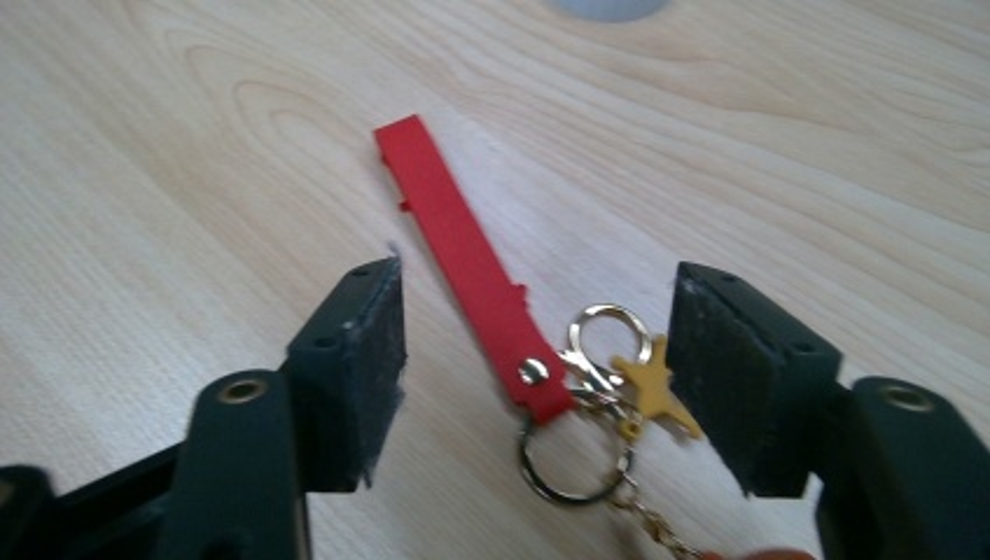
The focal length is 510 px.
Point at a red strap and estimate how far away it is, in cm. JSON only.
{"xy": [489, 297], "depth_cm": 14.8}
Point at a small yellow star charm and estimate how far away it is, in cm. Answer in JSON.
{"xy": [657, 402], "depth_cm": 13.6}
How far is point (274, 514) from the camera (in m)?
0.049
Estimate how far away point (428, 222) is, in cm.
15.7
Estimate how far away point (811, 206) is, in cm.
16.9
